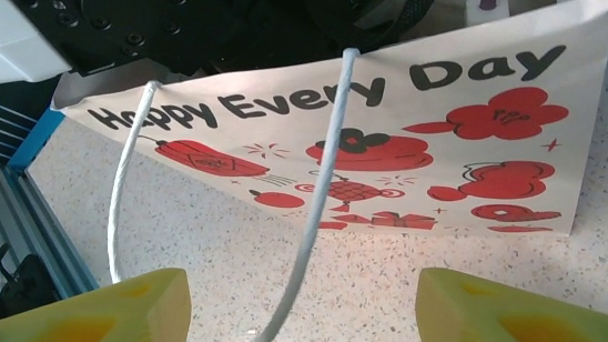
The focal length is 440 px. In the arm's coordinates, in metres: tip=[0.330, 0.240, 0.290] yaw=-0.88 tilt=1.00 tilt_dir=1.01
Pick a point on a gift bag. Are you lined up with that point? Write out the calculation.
Gift bag: at (467, 131)
Spot straight below the gripper: (468, 326)
Offset right in the image ≈ 0.035 m
Offset up in the image ≈ 0.066 m
Image right, in the arm's axes = (cos(yaw), sin(yaw)) = (cos(-0.88), sin(-0.88)) = (0.637, -0.771)
Image up, in the arm's axes = (-sin(yaw), cos(yaw)) = (0.771, 0.637)
Move = offset right × image right + offset up × image up = 0.035 × (0.637, -0.771) + 0.066 × (0.771, 0.637) = (0.073, 0.015) m
Target = tip + move = (0.330, 0.240) + (0.073, 0.015) = (0.403, 0.255) m
Distance to move = √(0.073² + 0.015²) = 0.075 m
Lined up (within 0.02 m)? 0.075 ≥ 0.02, so no
